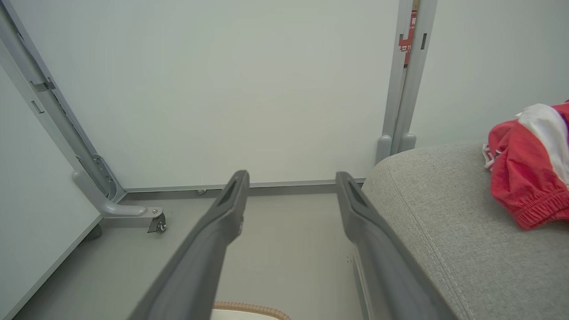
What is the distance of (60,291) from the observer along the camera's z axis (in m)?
0.551

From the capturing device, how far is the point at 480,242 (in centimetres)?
21.0

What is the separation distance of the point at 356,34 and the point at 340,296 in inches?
23.28

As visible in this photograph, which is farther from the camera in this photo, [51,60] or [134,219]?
[134,219]

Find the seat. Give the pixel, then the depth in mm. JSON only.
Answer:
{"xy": [435, 230], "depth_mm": 241}

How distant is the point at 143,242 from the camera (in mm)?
669

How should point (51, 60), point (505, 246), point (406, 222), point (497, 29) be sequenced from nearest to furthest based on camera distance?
1. point (505, 246)
2. point (406, 222)
3. point (497, 29)
4. point (51, 60)

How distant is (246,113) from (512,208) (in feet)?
1.801

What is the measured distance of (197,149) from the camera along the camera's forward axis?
682 mm

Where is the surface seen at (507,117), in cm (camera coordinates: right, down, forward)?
(59.9, -11.1, 55.8)

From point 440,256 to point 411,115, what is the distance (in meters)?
0.461

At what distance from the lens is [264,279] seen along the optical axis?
53.6 centimetres

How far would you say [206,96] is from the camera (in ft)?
1.932

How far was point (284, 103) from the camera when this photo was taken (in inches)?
23.13

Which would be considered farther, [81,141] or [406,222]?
[81,141]

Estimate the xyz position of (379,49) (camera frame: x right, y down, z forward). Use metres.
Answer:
(0.225, -0.257, 0.504)

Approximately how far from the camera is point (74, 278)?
58.2 centimetres

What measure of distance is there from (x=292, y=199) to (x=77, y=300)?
647 millimetres
